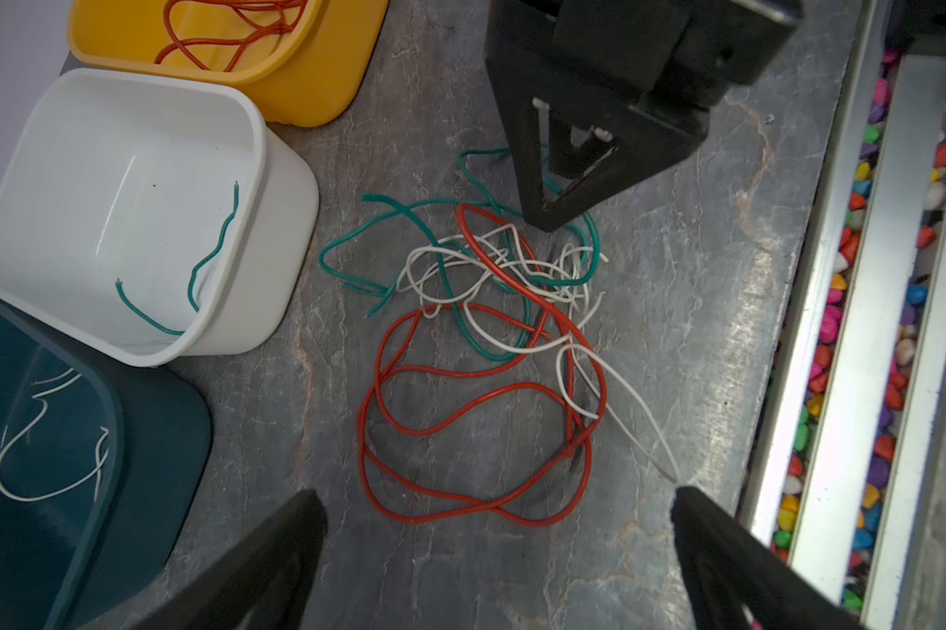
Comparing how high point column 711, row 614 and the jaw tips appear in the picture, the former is lower.
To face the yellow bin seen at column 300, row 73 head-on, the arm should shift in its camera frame up.
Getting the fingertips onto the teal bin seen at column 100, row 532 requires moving 0.211 metres left, 0.101 metres down and 0.064 metres forward.
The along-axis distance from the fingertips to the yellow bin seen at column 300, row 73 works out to 0.202 metres.
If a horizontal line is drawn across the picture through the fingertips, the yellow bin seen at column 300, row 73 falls above it.
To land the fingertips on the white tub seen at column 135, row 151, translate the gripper 0.313 metres left, 0.064 metres up and 0.285 metres forward.
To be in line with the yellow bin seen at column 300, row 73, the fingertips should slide 0.116 metres left.
